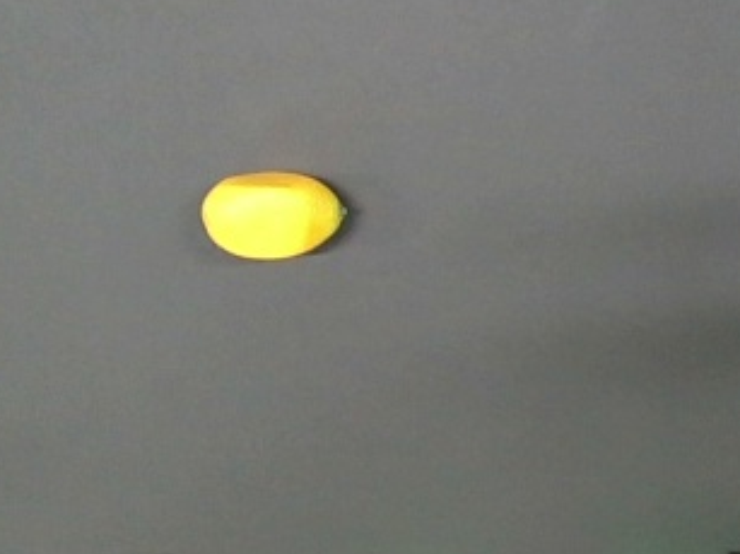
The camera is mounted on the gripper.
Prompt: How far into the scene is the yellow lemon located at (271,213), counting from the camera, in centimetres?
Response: 56.2 centimetres

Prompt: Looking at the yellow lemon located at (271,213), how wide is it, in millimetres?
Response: 53 millimetres

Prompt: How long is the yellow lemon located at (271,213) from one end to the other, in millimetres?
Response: 88 millimetres

